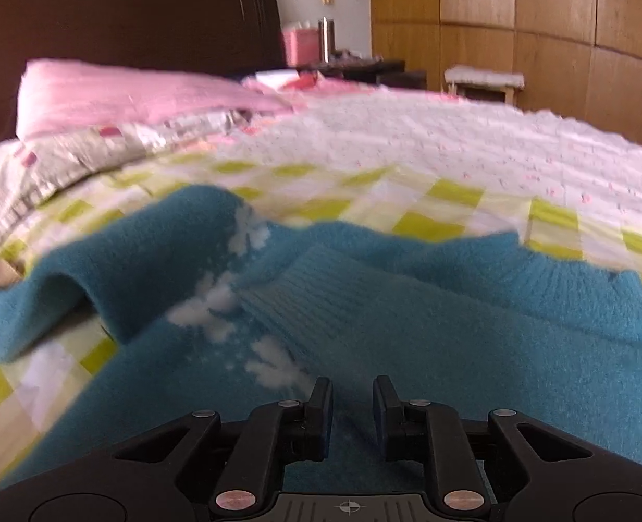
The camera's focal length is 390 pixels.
- distance camera to the spot at pixel (510, 284): 0.231 metres
- the spot at pixel (281, 326) distance to camera: 0.209 metres
- the spot at pixel (54, 122) depth: 0.568 metres
- further back: the spot at pixel (453, 362) or the spot at pixel (316, 258): The spot at pixel (316, 258)
- the spot at pixel (340, 133) observed depth: 0.684 metres
- the spot at pixel (54, 122)–the spot at pixel (281, 326) distance: 0.672 metres
